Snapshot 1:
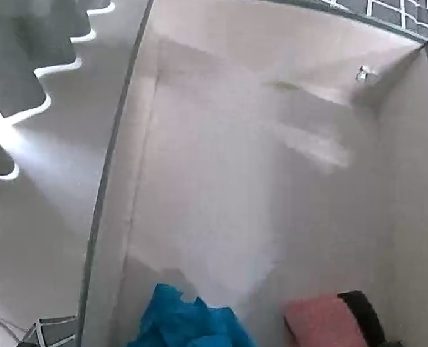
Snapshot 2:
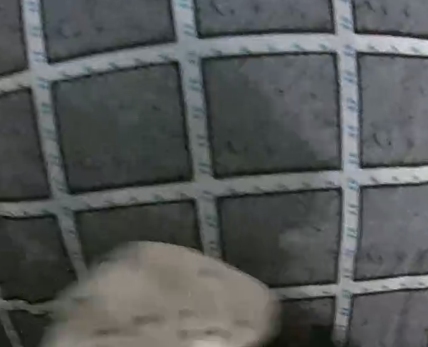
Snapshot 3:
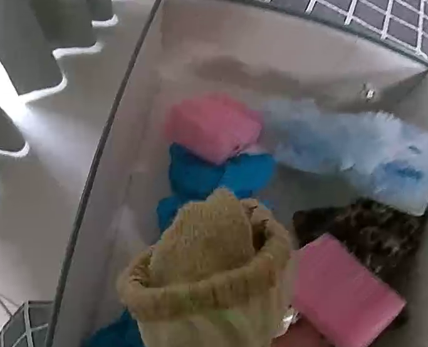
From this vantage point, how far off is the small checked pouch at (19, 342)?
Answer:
I'd estimate 27.0 centimetres.
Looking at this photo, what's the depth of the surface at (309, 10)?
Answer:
It's 37.5 centimetres away.
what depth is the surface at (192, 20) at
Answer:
26.6 centimetres, roughly.
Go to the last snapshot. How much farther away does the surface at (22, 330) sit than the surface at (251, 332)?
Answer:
It's 20.2 centimetres farther away.
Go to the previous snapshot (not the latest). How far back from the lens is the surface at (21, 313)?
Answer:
Its depth is about 13.7 centimetres.
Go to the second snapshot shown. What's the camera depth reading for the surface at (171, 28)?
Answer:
10.8 centimetres.
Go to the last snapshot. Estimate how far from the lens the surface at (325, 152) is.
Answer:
Around 24.8 centimetres.
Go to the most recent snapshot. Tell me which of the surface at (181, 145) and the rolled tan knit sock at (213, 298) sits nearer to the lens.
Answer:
It looks like the rolled tan knit sock at (213, 298) is nearer.
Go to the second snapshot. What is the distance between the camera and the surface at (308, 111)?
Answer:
Its depth is about 11.4 centimetres.
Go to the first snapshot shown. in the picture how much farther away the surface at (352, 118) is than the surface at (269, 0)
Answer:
Roughly 7.6 centimetres farther from the camera.
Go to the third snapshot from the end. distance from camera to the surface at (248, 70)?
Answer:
It's about 31.6 centimetres away.
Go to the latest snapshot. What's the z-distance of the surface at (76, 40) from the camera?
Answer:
It's about 94.7 centimetres away.
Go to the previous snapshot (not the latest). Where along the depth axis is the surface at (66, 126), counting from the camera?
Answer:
Looks like 11.6 centimetres.
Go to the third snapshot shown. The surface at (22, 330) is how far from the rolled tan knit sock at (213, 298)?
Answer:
I get 28.1 centimetres.
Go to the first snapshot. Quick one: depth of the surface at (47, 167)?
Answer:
The depth is 87.7 centimetres.
